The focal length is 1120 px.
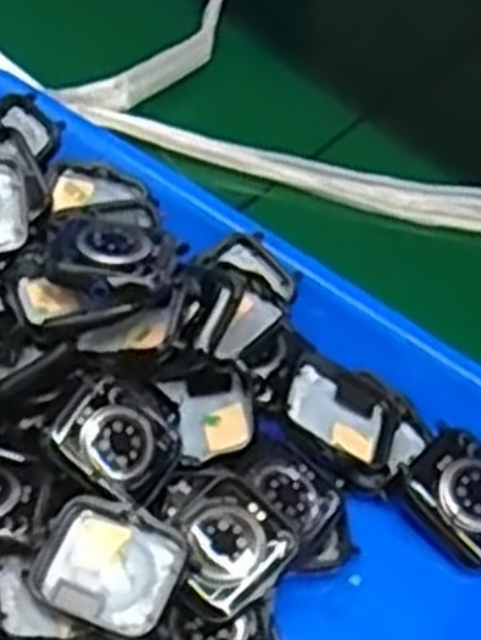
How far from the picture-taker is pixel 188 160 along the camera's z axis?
486 mm

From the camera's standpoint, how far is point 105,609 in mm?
330

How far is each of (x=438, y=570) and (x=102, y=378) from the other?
0.13 meters

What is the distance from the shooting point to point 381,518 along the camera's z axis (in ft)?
1.26

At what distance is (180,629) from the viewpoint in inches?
13.28

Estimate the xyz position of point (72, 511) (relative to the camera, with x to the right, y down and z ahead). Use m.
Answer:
(-0.052, 0.060, 0.343)

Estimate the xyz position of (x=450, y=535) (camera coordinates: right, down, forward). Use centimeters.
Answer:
(7.1, 7.4, 38.1)

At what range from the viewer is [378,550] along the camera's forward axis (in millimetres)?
382

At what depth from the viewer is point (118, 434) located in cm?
35.9

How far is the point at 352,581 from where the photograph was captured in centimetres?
37.6

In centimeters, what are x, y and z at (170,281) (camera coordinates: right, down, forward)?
(-2.4, -1.3, 37.8)

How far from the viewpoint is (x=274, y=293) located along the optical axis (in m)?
0.40

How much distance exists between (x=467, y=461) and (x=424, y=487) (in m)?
0.02

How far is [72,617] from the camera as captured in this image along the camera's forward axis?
330mm
